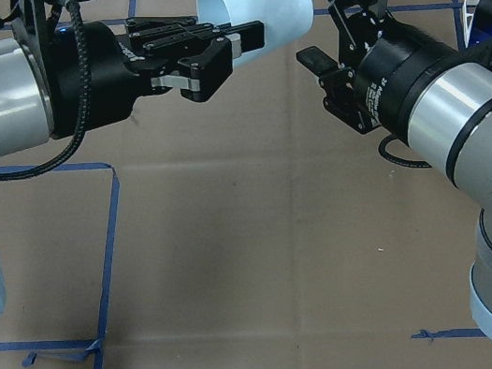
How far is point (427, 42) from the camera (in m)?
0.458
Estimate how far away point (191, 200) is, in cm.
86.7
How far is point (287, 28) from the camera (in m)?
0.561
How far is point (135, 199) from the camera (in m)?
0.873
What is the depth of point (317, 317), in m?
0.795
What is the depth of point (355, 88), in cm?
48.2
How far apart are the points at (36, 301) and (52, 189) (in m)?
0.151
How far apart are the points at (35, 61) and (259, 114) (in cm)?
50.7
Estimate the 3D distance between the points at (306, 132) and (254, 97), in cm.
9.4
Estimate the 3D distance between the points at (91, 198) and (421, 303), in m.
0.450
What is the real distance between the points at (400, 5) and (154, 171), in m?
0.439
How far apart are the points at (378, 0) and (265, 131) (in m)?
0.448
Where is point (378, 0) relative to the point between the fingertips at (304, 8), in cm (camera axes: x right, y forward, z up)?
5.0, -9.8, -1.8
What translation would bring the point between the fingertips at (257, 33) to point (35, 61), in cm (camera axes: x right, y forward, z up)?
-14.0, -12.0, -4.3
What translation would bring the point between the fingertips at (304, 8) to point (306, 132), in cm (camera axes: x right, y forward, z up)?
1.4, 32.8, -9.0
